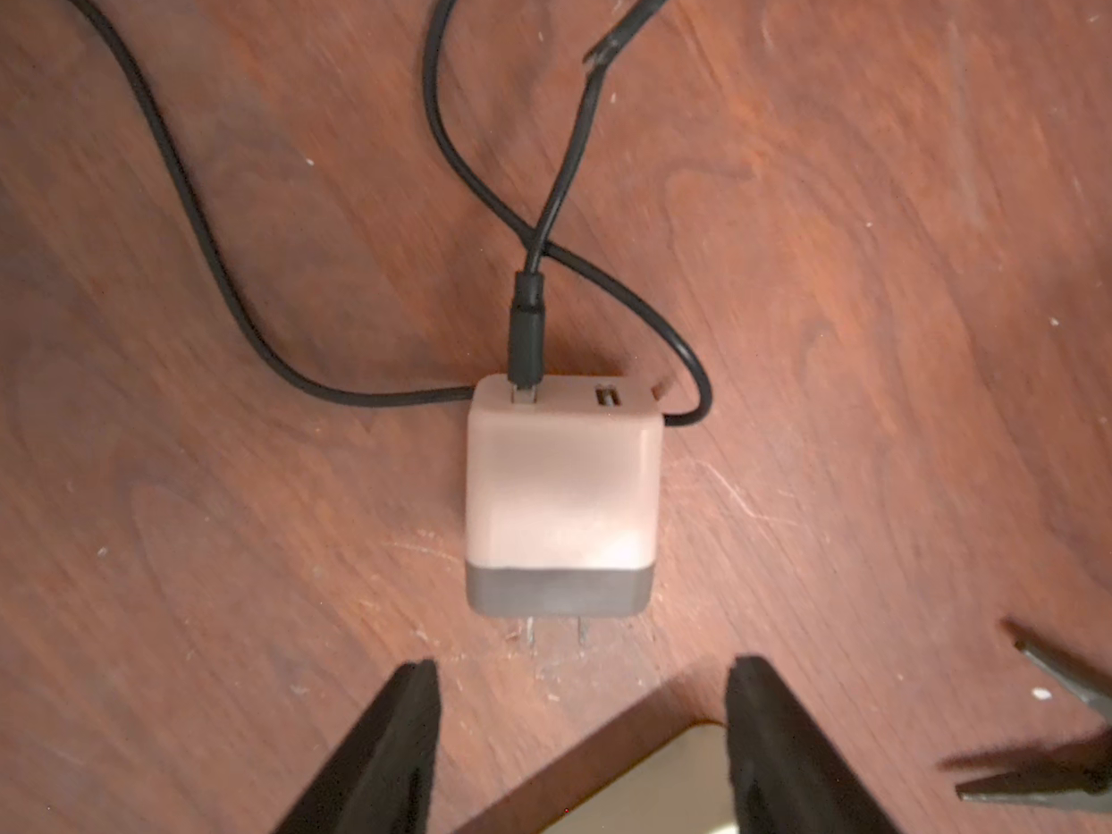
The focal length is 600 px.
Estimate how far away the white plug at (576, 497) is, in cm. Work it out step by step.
Actual span ≈ 4.1 cm
Edges: (465, 494), (658, 500)
Span in pixels = √((658 - 465)² + (500 - 494)²) = 193 px
Depth = focal length · actual span / span in pixels = 600 · 4.1 / 193 = 12.7 cm
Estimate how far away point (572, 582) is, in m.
0.13
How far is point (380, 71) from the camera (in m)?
0.14
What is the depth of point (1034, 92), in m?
0.15
